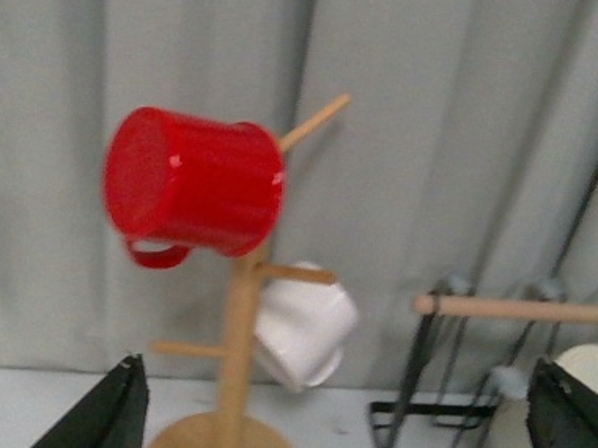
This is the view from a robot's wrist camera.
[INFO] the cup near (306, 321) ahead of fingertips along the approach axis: 10 in
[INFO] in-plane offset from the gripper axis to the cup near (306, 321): right 1 in, then down 8 in
